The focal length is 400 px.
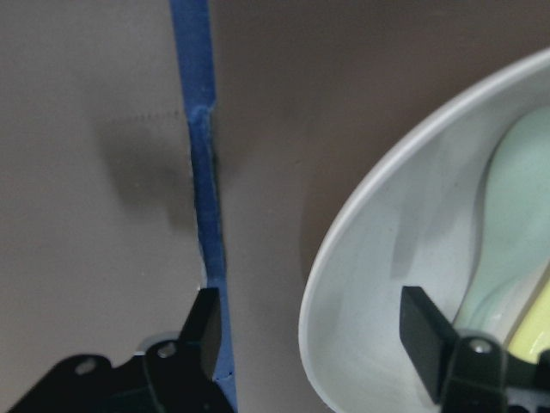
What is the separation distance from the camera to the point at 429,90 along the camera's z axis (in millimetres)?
129

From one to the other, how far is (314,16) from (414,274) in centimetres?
11.0

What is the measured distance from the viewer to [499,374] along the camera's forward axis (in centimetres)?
9.3

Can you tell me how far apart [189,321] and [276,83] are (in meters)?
0.077

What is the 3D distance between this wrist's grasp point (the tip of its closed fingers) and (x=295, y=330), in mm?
33

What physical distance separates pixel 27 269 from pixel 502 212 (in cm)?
17.6

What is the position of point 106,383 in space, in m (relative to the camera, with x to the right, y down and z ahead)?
(-0.043, 0.043, 0.097)

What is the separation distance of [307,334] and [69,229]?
0.090 meters

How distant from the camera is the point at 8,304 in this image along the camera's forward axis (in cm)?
15.3

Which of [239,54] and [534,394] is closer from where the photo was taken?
[534,394]

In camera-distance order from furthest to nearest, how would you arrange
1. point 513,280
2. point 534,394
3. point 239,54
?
point 513,280 → point 239,54 → point 534,394

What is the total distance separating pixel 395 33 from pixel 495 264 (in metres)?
0.103

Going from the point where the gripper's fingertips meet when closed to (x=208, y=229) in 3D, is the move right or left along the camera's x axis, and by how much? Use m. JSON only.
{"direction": "left", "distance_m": 0.038}

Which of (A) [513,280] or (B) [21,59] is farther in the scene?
(A) [513,280]

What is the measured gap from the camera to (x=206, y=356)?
121 mm

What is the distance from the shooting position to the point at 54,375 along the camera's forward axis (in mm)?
95

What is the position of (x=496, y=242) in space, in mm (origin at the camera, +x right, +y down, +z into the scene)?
(84, 14, 158)

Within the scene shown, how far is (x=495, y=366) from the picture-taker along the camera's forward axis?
3.80 inches

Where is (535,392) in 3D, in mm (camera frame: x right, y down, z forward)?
(60, 44, 95)

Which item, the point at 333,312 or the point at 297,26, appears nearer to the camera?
the point at 297,26

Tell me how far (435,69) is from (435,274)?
0.284 feet

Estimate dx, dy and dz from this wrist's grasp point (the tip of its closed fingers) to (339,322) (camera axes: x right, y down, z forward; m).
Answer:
(0.012, 0.009, 0.005)

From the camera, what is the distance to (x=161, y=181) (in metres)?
0.134

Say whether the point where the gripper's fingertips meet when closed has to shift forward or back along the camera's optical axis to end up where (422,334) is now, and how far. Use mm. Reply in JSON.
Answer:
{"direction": "back", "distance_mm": 34}

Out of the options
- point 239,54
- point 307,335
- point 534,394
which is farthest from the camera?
point 307,335

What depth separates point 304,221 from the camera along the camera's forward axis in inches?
5.94

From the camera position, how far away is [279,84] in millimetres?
121
